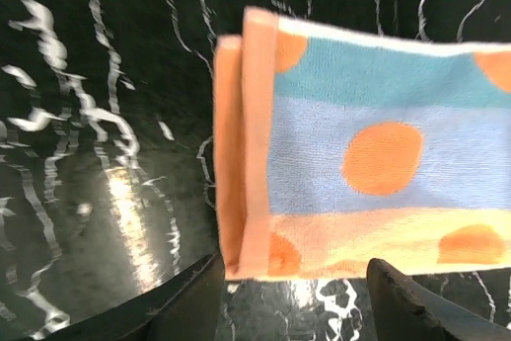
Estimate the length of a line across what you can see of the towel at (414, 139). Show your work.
Real span ≈ 13.0 cm
Endpoints: (414, 41), (414, 274)
Span in pixels = 274 - 41 = 233 px
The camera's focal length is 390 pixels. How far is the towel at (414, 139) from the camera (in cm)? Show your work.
Distance = focal length × real span / span in pixels = 390 × 13.0 / 233 = 21.8 cm
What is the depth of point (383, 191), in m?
0.211
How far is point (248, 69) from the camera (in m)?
0.183
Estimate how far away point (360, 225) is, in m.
0.216
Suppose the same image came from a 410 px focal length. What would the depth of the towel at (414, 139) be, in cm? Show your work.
Distance = focal length × real span / span in pixels = 410 × 13.0 / 233 = 22.9 cm
